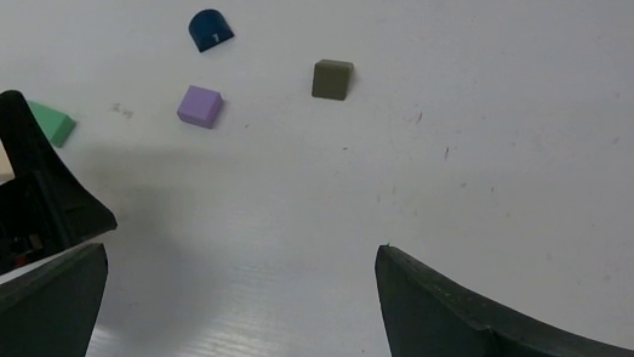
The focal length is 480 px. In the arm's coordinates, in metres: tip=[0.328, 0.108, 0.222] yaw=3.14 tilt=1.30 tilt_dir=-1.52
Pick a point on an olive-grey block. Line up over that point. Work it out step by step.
Olive-grey block: at (332, 79)
Spot straight below the gripper: (305, 342)
Gap right in the image ≈ 0.033 m
Gap up in the image ≈ 0.209 m
Image right, in the arm's axes = (cos(yaw), sin(yaw)) = (cos(3.14), sin(3.14)) = (-1.000, 0.002)
Image up, in the arm's axes = (-sin(yaw), cos(yaw)) = (-0.002, -1.000)
Move = gap right × image right + gap up × image up = 0.033 × (-1.000, 0.002) + 0.209 × (-0.002, -1.000) = (-0.033, -0.209) m
Goal = tip + move = (0.328, 0.108) + (-0.033, -0.209) = (0.295, -0.101) m
Distance to move = √((-0.033)² + (-0.209)²) = 0.212 m
Already lined up (within 0.02 m)? 0.212 ≥ 0.02, so no
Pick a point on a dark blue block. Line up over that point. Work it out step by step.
Dark blue block: at (211, 29)
Spot straight below the gripper: (305, 342)
Gap right in the image ≈ -0.073 m
Gap up in the image ≈ 0.275 m
Image right, in the arm's axes = (cos(yaw), sin(yaw)) = (cos(3.14), sin(3.14)) = (-1.000, 0.002)
Image up, in the arm's axes = (-sin(yaw), cos(yaw)) = (-0.002, -1.000)
Move = gap right × image right + gap up × image up = -0.073 × (-1.000, 0.002) + 0.275 × (-0.002, -1.000) = (0.072, -0.275) m
Goal = tip + move = (0.328, 0.108) + (0.072, -0.275) = (0.400, -0.167) m
Distance to move = √(0.072² + (-0.275)²) = 0.284 m
Already lined up (within 0.02 m)? 0.284 ≥ 0.02, so no
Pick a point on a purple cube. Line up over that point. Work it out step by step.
Purple cube: at (200, 106)
Spot straight below the gripper: (305, 342)
Gap right in the image ≈ -0.079 m
Gap up in the image ≈ 0.193 m
Image right, in the arm's axes = (cos(yaw), sin(yaw)) = (cos(3.14), sin(3.14)) = (-1.000, 0.002)
Image up, in the arm's axes = (-sin(yaw), cos(yaw)) = (-0.002, -1.000)
Move = gap right × image right + gap up × image up = -0.079 × (-1.000, 0.002) + 0.193 × (-0.002, -1.000) = (0.079, -0.193) m
Goal = tip + move = (0.328, 0.108) + (0.079, -0.193) = (0.407, -0.085) m
Distance to move = √(0.079² + (-0.193)²) = 0.209 m
Already lined up (within 0.02 m)? 0.209 ≥ 0.02, so no
